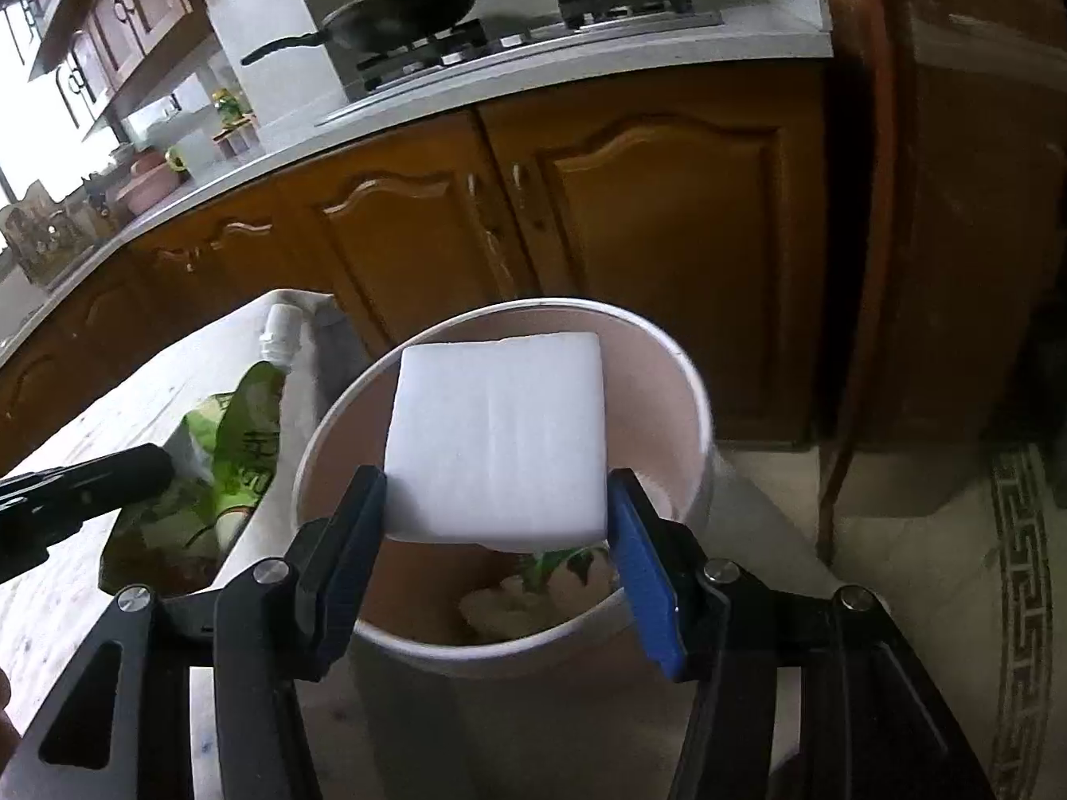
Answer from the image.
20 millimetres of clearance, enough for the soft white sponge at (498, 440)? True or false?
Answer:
False.
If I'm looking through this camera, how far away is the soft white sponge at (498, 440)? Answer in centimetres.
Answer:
Estimated at 12.0 centimetres.
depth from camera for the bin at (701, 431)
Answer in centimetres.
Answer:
Its depth is about 18.2 centimetres.
